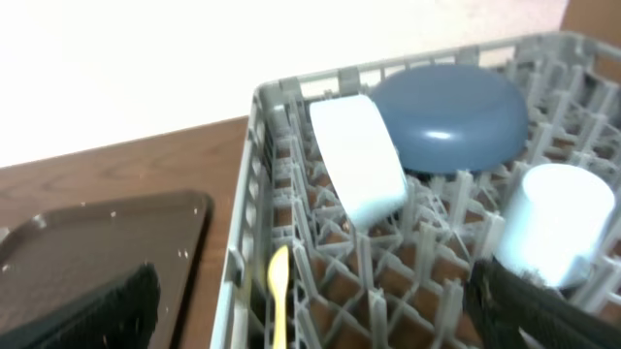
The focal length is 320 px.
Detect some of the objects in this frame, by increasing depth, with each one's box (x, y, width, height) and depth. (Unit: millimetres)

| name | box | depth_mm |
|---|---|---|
| white cup | [310, 95, 98, 134] | 225 |
| white cup | [495, 164, 120, 124] | 228 |
| yellow spoon | [268, 245, 21, 104] | 307 |
| gray dish rack | [211, 32, 410, 317] | 314 |
| blue bowl | [370, 65, 159, 109] | 337 |
| brown tray | [0, 191, 212, 157] | 418 |

